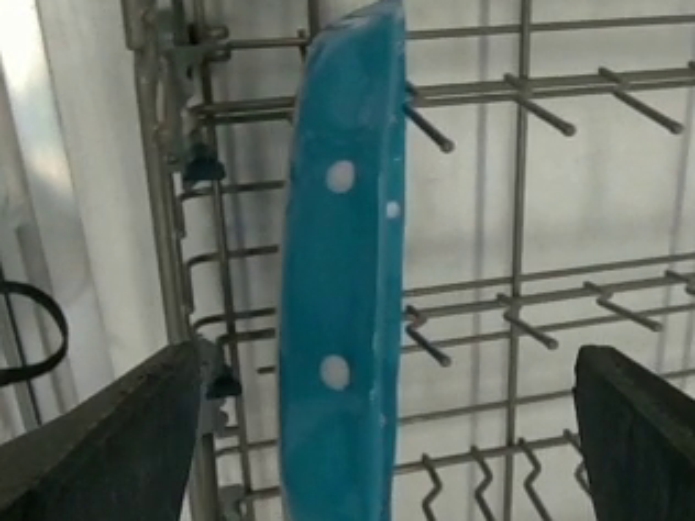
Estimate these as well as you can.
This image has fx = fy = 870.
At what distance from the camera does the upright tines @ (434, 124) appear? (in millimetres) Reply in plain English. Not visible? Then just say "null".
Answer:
Judging by eye, the upright tines @ (434, 124) are 391 mm from the camera.
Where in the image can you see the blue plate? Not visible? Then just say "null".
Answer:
(344, 295)
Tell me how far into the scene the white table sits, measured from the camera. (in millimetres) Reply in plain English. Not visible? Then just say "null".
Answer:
null
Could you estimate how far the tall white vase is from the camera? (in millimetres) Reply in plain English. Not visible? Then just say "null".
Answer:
null
